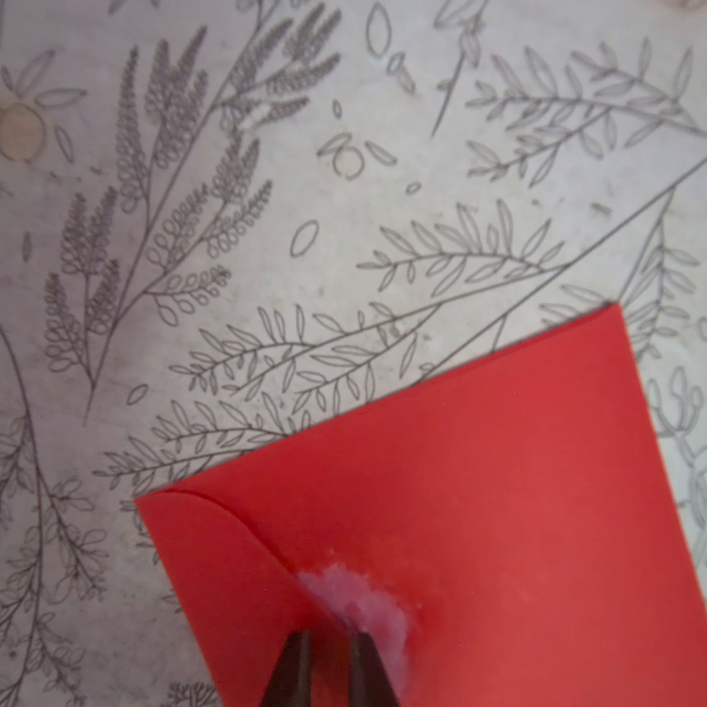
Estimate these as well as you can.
the red envelope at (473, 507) lateral side vs the fingertips = right
TCP approach offset of the red envelope = 0.4 inches
